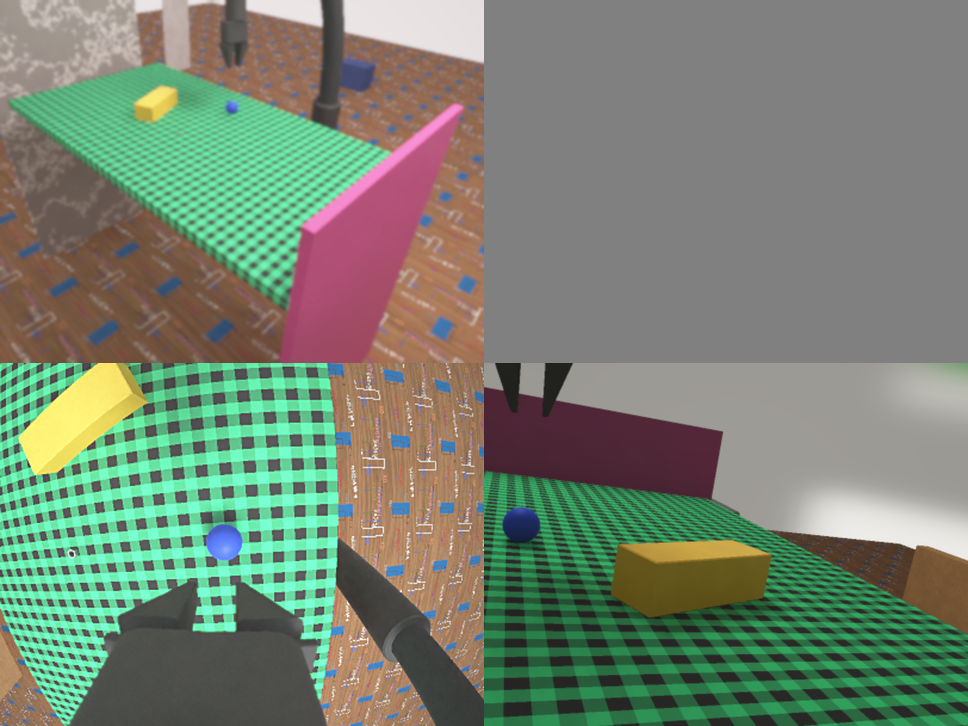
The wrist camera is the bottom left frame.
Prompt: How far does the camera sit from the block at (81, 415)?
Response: I'd estimate 0.225 m.

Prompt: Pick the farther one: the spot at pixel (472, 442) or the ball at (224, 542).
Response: The more distant is the spot at pixel (472, 442).

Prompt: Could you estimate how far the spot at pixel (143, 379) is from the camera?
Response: It's roughly 0.258 m from the lens.

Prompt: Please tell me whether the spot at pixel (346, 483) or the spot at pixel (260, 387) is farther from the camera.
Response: The spot at pixel (346, 483) is the more distant one.

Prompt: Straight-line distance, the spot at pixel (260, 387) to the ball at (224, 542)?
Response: 0.175 m or so.

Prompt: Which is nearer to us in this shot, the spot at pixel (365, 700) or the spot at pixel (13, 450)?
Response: The spot at pixel (13, 450) is closer.

